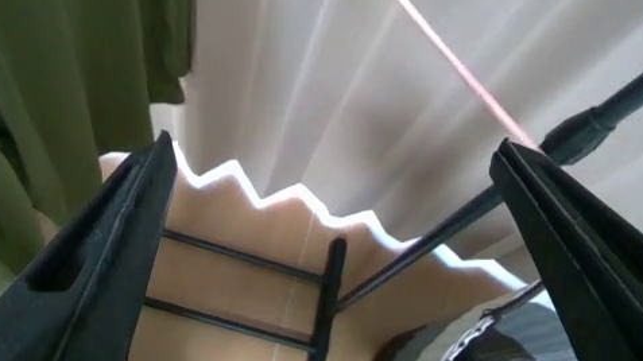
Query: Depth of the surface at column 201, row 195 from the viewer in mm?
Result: In camera coordinates, the surface at column 201, row 195 has a depth of 1060 mm.
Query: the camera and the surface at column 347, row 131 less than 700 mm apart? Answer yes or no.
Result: no
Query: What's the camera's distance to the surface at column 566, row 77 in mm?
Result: The camera sees the surface at column 566, row 77 at a depth of 751 mm.
